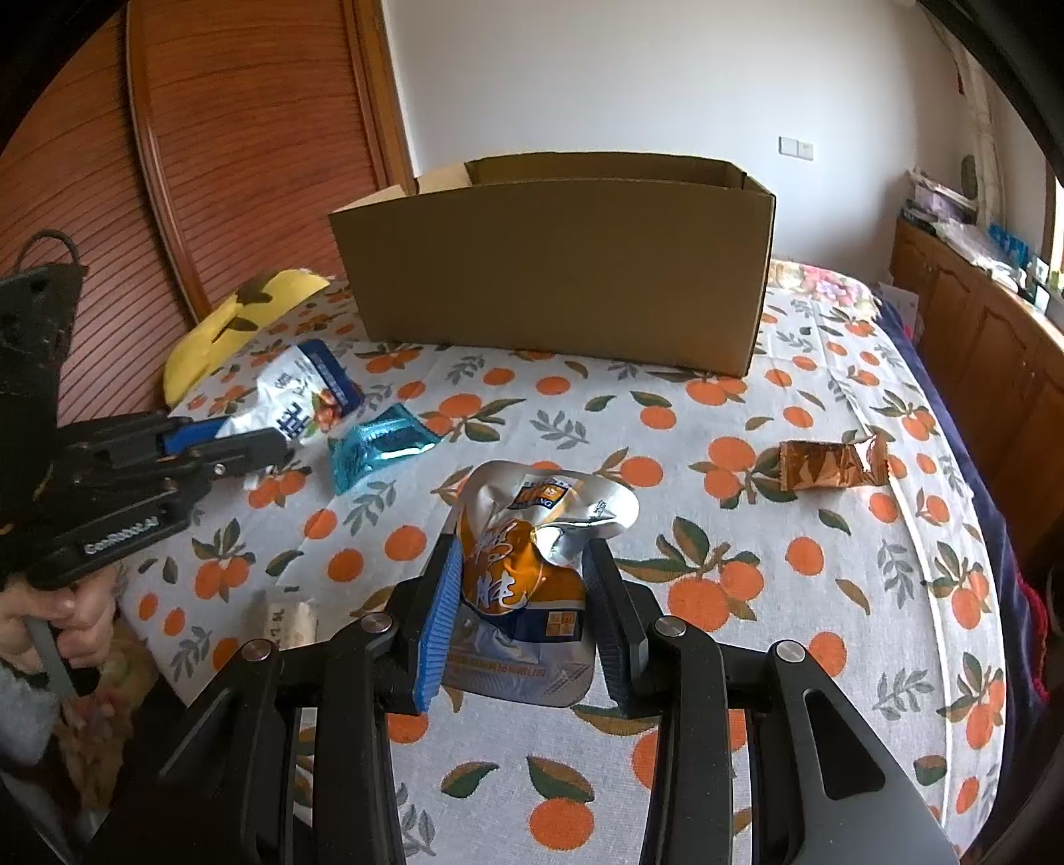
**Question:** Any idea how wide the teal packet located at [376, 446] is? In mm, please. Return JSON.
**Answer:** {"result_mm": 26}

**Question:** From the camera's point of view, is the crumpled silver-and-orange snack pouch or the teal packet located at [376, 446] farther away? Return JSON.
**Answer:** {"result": "teal packet"}

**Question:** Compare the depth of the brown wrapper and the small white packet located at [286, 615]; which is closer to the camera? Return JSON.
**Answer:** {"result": "small white packet"}

